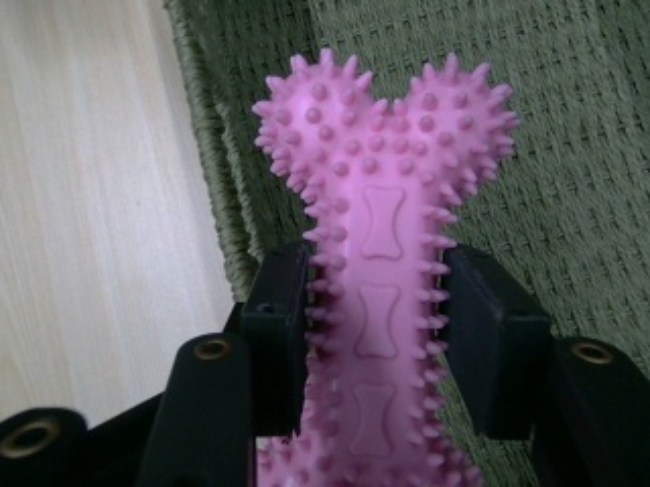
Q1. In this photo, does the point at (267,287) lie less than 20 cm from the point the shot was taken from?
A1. yes

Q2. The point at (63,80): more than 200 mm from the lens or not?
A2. yes

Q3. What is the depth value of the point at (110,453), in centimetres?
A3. 6 cm

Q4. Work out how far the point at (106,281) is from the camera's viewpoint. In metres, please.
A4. 0.27 m

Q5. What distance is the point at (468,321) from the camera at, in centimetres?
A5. 8 cm

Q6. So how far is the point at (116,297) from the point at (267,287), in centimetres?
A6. 22 cm

